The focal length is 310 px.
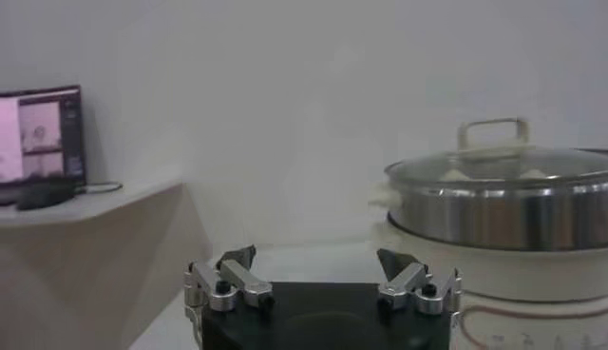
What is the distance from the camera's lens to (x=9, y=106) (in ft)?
2.64

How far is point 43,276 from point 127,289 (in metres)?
0.26

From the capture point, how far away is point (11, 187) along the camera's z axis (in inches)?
31.79

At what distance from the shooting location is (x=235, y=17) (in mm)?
748

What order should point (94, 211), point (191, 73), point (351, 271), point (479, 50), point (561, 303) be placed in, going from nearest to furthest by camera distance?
1. point (561, 303)
2. point (94, 211)
3. point (351, 271)
4. point (479, 50)
5. point (191, 73)

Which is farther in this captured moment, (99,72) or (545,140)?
(99,72)

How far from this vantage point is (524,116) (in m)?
0.70

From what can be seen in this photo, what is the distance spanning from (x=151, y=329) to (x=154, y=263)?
0.38 m

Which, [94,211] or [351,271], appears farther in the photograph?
[351,271]

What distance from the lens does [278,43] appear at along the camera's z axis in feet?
2.45

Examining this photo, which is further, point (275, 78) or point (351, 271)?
point (275, 78)

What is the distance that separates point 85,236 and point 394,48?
0.96 metres

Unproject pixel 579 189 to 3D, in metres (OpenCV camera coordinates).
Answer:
(0.265, 0.013, 0.298)

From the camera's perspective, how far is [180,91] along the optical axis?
2.597 ft

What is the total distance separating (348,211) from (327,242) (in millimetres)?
94

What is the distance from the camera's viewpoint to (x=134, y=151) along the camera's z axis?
0.83 metres

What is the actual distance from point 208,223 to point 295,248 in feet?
0.82

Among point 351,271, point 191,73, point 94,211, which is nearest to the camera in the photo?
point 94,211

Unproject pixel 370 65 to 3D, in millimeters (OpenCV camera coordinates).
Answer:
(151, -260, 730)

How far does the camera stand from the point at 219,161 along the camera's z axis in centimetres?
81.1

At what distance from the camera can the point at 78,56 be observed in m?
0.80

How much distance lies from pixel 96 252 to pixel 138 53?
559 mm

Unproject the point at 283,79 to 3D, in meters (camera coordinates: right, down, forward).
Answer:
(-0.053, -0.235, 0.759)
